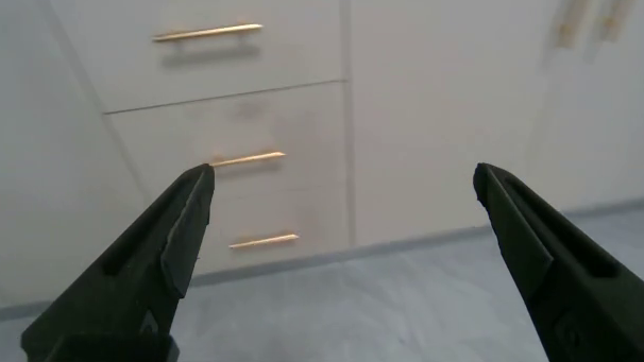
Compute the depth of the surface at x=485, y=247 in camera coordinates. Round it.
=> 92 cm
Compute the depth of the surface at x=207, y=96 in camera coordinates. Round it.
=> 57 cm
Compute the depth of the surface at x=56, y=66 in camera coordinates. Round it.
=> 50 cm
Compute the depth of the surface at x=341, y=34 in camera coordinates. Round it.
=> 54 cm
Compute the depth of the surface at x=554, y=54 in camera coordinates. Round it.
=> 64 cm
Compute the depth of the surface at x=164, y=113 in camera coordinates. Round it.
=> 58 cm
